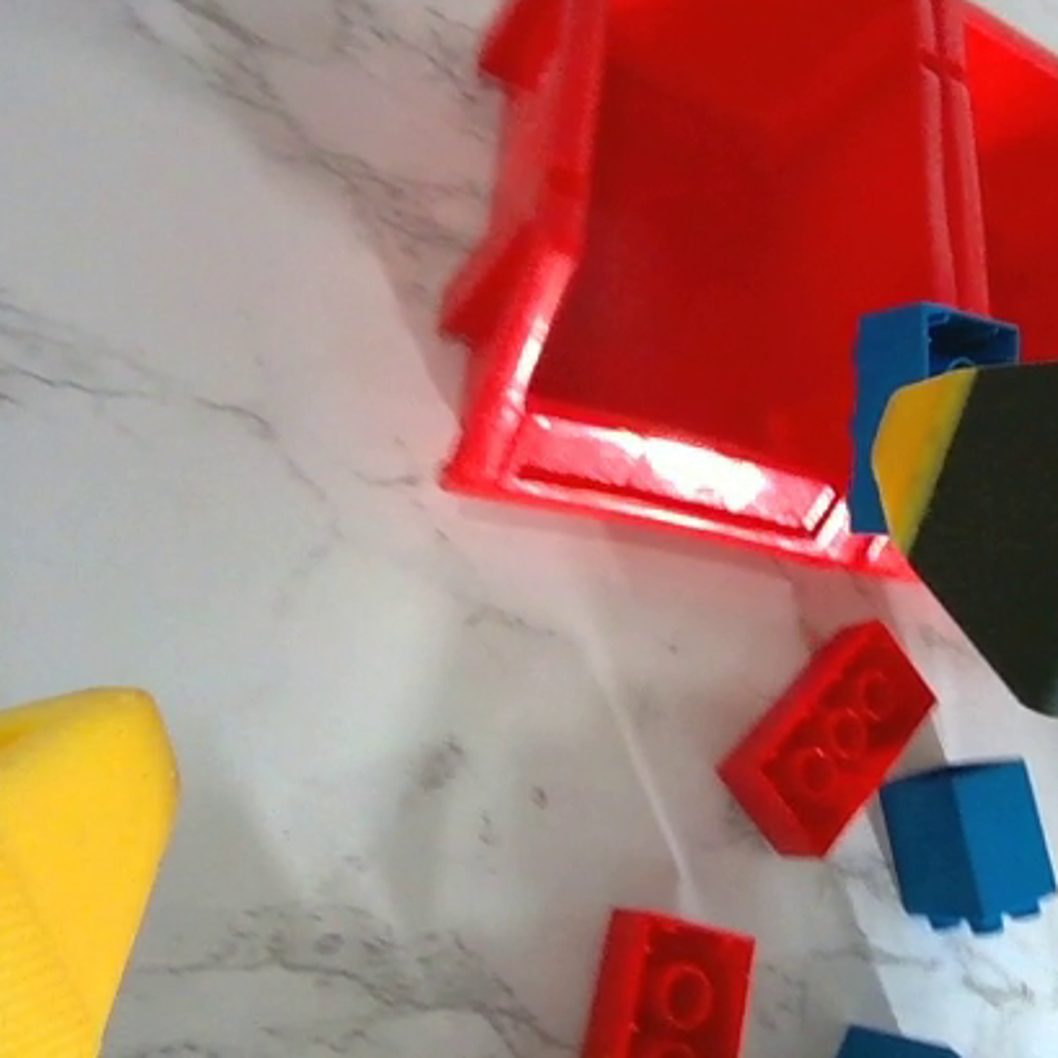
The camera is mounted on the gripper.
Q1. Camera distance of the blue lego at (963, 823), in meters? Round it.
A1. About 0.28 meters

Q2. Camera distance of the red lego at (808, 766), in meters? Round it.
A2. About 0.28 meters

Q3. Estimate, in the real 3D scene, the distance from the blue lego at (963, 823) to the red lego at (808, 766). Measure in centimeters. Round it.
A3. About 5 centimeters

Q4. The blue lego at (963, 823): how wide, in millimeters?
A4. About 43 millimeters

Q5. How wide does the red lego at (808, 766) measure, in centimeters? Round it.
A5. About 4 centimeters

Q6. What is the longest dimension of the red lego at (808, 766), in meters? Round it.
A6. About 0.07 meters

